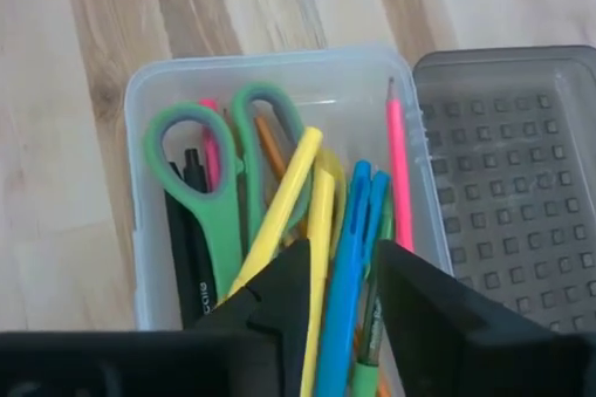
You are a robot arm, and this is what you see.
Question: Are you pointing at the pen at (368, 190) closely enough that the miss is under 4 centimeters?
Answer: yes

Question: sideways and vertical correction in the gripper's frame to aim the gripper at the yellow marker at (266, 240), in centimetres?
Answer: left by 2.9 centimeters, then down by 2.3 centimeters

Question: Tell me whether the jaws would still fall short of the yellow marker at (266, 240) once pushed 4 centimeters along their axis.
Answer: yes

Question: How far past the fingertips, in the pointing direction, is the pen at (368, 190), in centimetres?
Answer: 7.6 centimeters

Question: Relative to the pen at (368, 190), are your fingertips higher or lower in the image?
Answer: lower

